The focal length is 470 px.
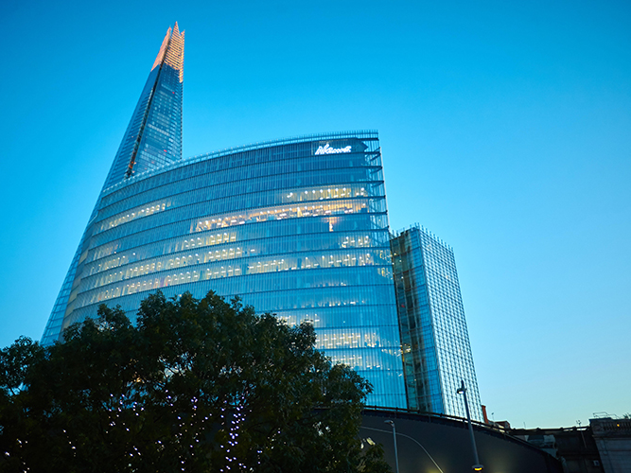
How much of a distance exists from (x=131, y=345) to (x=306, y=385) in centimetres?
942

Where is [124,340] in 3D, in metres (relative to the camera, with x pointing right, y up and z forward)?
(-10.02, -5.47, 24.40)

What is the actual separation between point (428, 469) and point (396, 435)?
3515 millimetres

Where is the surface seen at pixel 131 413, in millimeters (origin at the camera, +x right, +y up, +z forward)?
(-8720, -8458, 22116)

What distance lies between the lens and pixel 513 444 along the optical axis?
125 feet

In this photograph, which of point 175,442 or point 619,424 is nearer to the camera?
point 175,442

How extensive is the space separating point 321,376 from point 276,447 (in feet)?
21.7

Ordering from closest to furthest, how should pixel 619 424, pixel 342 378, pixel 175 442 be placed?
pixel 175 442 → pixel 342 378 → pixel 619 424

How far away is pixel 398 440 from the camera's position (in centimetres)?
3922

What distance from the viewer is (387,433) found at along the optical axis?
39239 millimetres

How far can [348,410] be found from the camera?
82.2 feet

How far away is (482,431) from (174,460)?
2715cm

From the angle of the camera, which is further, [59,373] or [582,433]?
[582,433]

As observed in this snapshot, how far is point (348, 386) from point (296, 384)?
4.10m

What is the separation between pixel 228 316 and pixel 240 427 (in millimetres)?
5758

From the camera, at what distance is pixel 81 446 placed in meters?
20.2

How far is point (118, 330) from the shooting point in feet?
80.8

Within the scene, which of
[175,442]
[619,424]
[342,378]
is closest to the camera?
[175,442]

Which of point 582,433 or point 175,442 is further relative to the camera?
point 582,433

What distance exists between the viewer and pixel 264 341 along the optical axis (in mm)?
26021

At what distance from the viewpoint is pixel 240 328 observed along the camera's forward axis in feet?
83.6

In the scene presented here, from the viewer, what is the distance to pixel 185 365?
24.7m

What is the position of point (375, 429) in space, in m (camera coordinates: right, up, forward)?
(4.93, -16.07, 39.10)
